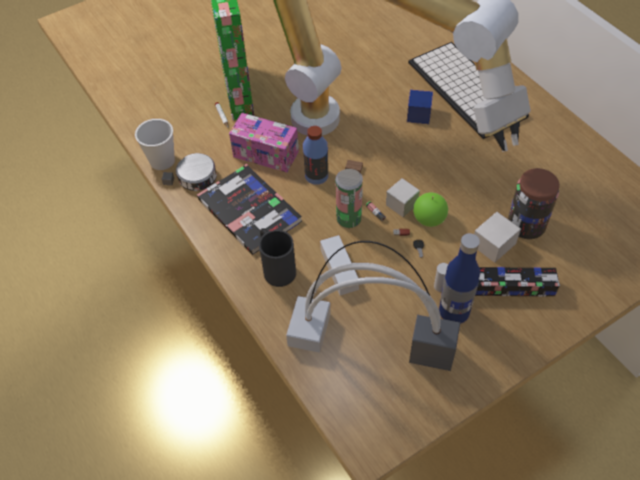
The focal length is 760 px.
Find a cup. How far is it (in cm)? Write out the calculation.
Location: (154, 136)
Endpoints: (153, 119), (156, 169)
Span in pixels = sqrt((156 - 153)^2 + (169 - 119)^2) = 50 px
Actual span ≈ 10.9 cm
Distance = focal length * actual span / span in pixels = 760 * 10.9 / 50 = 165.7 cm
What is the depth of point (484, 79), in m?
1.398
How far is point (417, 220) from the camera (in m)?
1.554
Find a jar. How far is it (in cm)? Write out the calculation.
Location: (534, 202)
Endpoints: (521, 237), (544, 169)
Span in pixels = sqrt((544 - 521)^2 + (237 - 169)^2) = 72 px
Actual span ≈ 14.9 cm
Distance = focal length * actual span / span in pixels = 760 * 14.9 / 72 = 157.3 cm
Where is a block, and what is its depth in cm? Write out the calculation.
Location: (419, 106)
Endpoints: (418, 122), (421, 91)
Span in pixels = sqrt((421 - 418)^2 + (122 - 91)^2) = 31 px
Actual span ≈ 7.0 cm
Distance = focal length * actual span / span in pixels = 760 * 7.0 / 31 = 171.6 cm
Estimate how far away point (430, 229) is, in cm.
156.5
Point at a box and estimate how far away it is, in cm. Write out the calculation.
Location: (264, 142)
Endpoints: (230, 132), (297, 151)
Span in pixels = sqrt((297 - 230)^2 + (151 - 132)^2) = 70 px
Actual span ≈ 15.0 cm
Distance = focal length * actual span / span in pixels = 760 * 15.0 / 70 = 162.9 cm
